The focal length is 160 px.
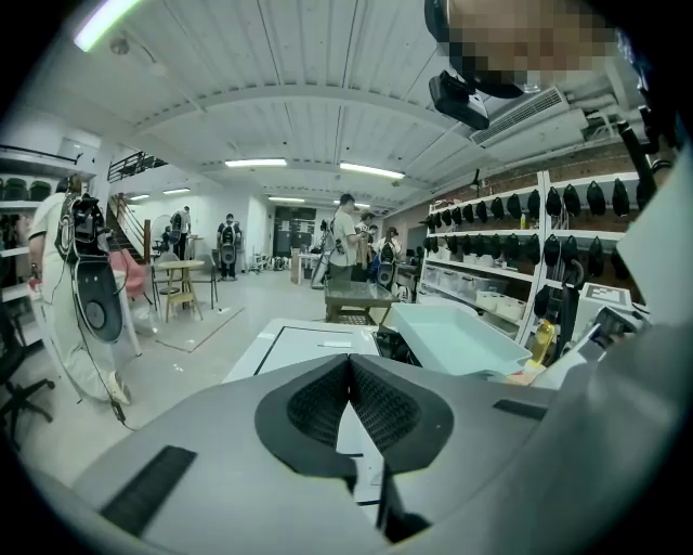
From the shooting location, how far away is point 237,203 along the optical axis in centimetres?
409.3

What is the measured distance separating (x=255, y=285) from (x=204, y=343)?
247.5cm

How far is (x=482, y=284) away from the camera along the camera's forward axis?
1.717 metres

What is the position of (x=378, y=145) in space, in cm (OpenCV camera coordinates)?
(56.8, -243.8, 258.4)

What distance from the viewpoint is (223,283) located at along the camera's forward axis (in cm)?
353.1

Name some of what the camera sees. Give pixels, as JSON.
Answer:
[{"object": "pan", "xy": [456, 336]}]

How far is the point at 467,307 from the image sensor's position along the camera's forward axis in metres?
1.340

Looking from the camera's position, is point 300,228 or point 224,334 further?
point 300,228

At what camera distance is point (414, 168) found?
3.222 m

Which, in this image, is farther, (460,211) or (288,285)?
(288,285)

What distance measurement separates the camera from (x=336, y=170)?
3492 mm

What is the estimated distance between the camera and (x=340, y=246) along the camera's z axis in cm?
194.7

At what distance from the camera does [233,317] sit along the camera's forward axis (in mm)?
2150

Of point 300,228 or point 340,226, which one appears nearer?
point 340,226

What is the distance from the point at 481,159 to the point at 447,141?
0.825m

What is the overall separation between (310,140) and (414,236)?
3.312 m

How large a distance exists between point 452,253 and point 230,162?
4.378 metres

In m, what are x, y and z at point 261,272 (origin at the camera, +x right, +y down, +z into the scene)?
(-2.943, -0.077, 5.155)
